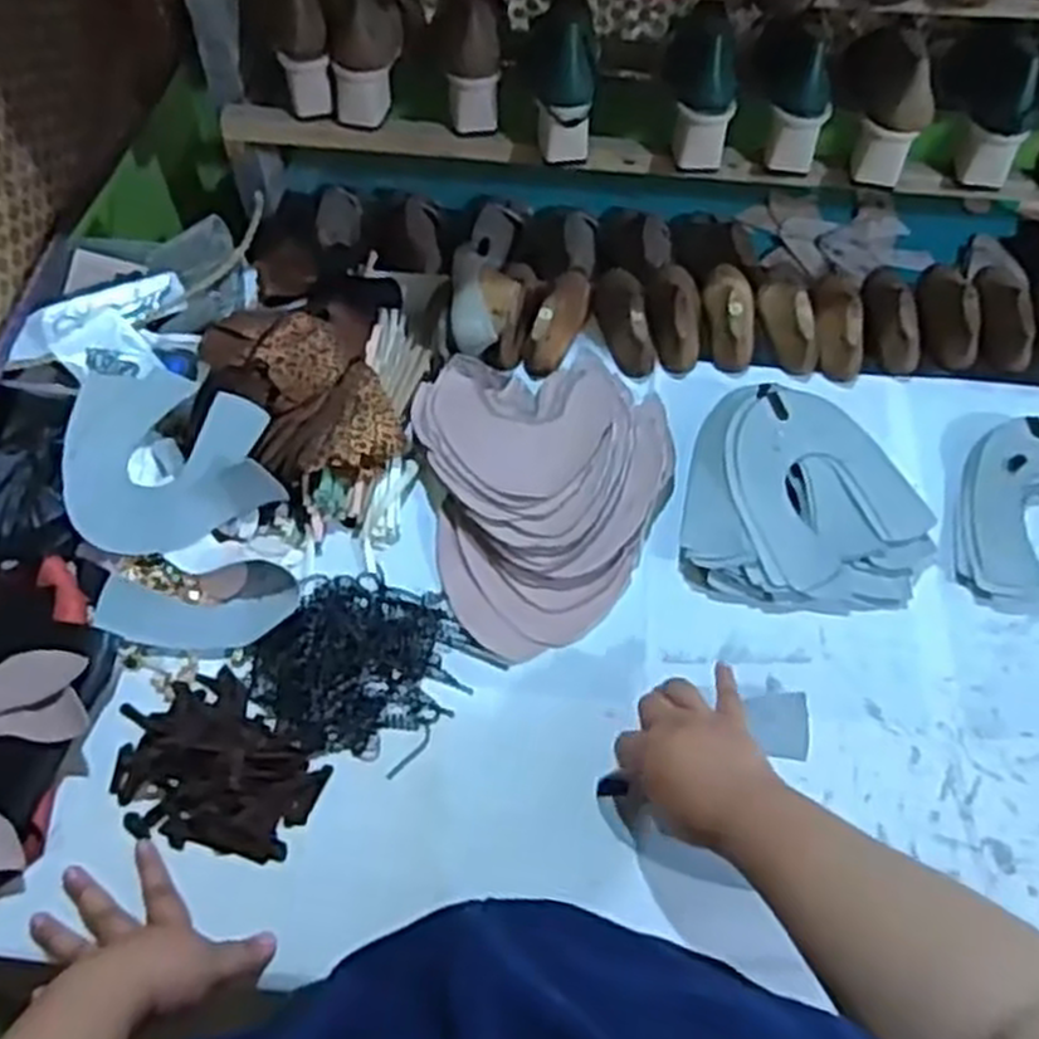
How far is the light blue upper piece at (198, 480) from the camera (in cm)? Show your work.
Opposite edges: (62, 492), (286, 492)
True span: about 20.0 cm
Span in the image = 286 - 62 = 224 px
Focal length: about 980 px
Depth = focal length * true span / span in the image = 980 * 20.0 / 224 = 87.5 cm
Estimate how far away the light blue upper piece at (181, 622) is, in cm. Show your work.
Opposite edges: (93, 620), (298, 604)
True span: about 17.2 cm
Span in the image = sqrt((298 - 93)^2 + (620 - 604)^2) = 206 px
Depth = focal length * true span / span in the image = 980 * 17.2 / 206 = 81.8 cm
